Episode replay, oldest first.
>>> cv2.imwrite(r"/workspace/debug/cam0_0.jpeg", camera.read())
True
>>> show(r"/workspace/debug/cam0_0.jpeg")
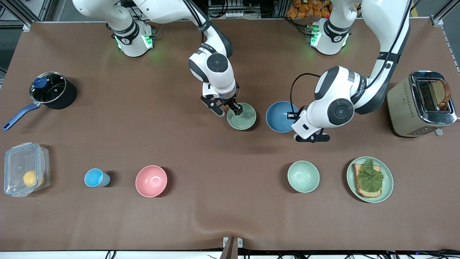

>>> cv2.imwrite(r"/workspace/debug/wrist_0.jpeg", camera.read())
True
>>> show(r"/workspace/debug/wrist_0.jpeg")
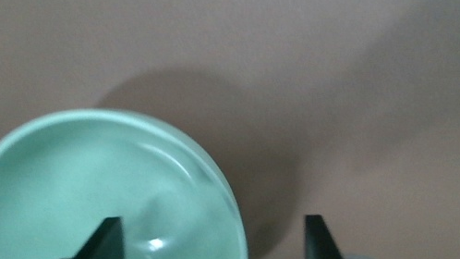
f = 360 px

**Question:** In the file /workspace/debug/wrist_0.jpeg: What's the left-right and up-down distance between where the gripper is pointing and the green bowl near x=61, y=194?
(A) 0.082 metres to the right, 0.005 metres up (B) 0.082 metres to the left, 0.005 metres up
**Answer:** (B) 0.082 metres to the left, 0.005 metres up

